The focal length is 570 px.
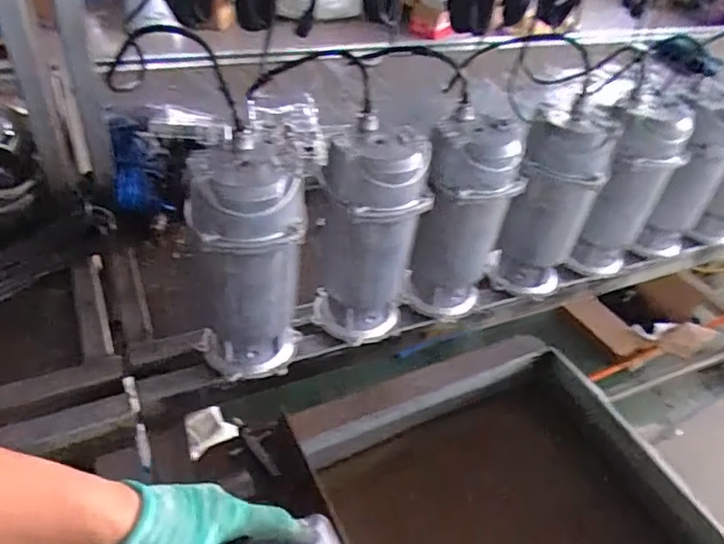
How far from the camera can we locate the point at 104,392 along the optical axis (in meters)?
0.741

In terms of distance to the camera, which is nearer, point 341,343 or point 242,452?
point 242,452

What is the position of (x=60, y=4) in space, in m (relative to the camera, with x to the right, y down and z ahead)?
(-0.445, -0.394, 0.836)

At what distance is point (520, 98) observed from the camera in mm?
1421

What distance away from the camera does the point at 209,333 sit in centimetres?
79.1

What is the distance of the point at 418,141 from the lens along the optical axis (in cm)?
70.4

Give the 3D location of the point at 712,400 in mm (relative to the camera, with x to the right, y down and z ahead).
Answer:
(1152, 422, 1859)

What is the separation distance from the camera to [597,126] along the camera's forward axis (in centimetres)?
78.4

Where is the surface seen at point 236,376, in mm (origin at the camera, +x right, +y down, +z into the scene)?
(-168, 140, 760)

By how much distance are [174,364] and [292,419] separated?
18.2cm

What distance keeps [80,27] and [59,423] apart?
600mm

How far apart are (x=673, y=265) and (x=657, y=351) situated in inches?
34.74

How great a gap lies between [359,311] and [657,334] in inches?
58.24

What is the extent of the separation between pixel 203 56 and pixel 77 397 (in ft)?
3.393

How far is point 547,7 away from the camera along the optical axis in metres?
1.073

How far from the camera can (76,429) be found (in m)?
0.696

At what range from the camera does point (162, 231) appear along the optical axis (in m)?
0.960

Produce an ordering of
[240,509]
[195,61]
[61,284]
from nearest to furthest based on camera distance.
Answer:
1. [240,509]
2. [61,284]
3. [195,61]

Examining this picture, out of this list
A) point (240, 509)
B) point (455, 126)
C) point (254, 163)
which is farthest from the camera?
point (455, 126)

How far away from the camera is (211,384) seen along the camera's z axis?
754 millimetres

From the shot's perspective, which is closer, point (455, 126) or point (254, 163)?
point (254, 163)

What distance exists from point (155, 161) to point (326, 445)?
2.251ft

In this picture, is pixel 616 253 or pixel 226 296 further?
pixel 616 253
